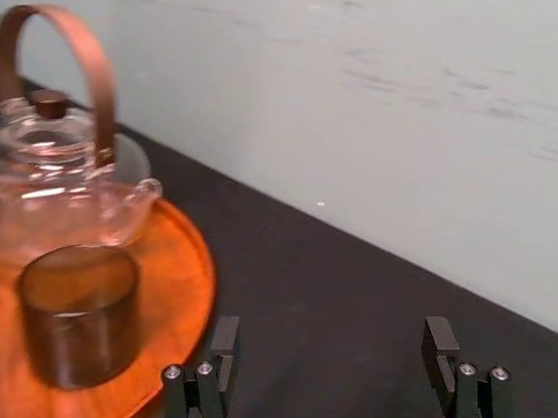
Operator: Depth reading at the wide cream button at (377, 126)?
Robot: I can't spot any wide cream button.
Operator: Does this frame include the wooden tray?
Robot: yes
